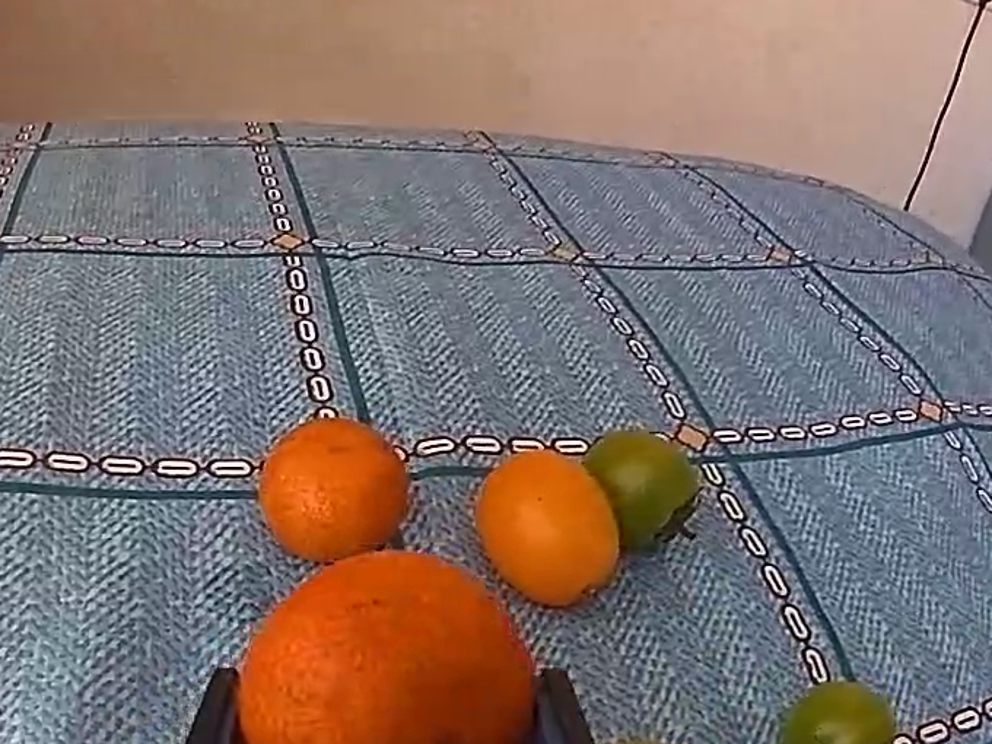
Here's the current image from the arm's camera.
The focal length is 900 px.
Question: narrower than 1.6 cm, the oval orange fruit seen at 541,512? True or false?
Answer: False

Question: Which one is less deep in the scene, the oval orange fruit seen at 541,512 or the big orange seen at 388,677? Answer in a sentence.
Answer: The big orange is closer.

